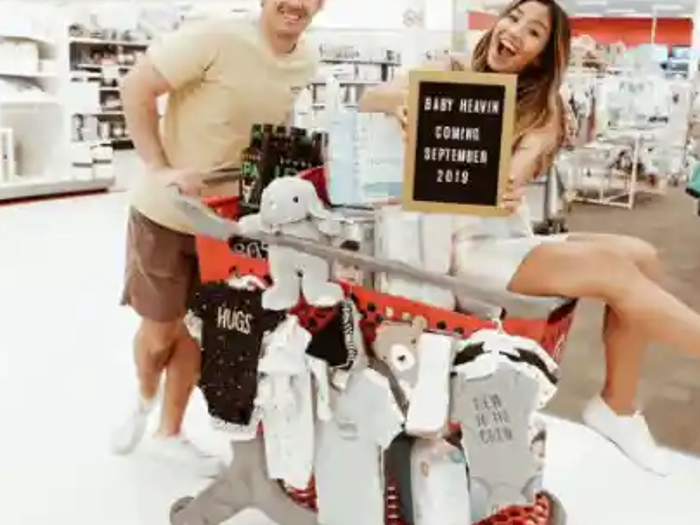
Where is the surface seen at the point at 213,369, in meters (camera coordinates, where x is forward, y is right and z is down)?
(2.12, -0.34, 0.27)

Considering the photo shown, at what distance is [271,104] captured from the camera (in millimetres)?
2430

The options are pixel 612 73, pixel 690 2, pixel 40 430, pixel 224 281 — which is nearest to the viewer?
pixel 224 281

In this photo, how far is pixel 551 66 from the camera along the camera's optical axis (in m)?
2.02

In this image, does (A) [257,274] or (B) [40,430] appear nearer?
(A) [257,274]

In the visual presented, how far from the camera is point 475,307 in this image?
6.12 feet

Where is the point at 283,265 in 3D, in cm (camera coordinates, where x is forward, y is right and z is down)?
(198, -16, 1)

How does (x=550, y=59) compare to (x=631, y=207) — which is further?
(x=631, y=207)

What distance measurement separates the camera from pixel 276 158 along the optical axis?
2.20 meters

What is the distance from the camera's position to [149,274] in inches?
103

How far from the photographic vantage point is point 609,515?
103 inches

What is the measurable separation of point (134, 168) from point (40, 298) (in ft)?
22.7

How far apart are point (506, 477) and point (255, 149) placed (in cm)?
106

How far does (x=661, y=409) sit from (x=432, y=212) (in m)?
2.24

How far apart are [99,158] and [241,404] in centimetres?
771

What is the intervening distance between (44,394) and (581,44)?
8379 millimetres

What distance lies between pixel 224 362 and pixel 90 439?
123 centimetres

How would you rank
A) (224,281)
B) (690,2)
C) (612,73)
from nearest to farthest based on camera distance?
(224,281), (612,73), (690,2)

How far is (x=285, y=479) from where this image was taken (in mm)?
2125

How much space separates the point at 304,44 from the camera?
8.61ft

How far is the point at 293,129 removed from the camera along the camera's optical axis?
2.23 m

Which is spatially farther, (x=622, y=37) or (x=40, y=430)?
(x=622, y=37)

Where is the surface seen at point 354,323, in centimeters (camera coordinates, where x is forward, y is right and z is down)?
(193, 1, 14)
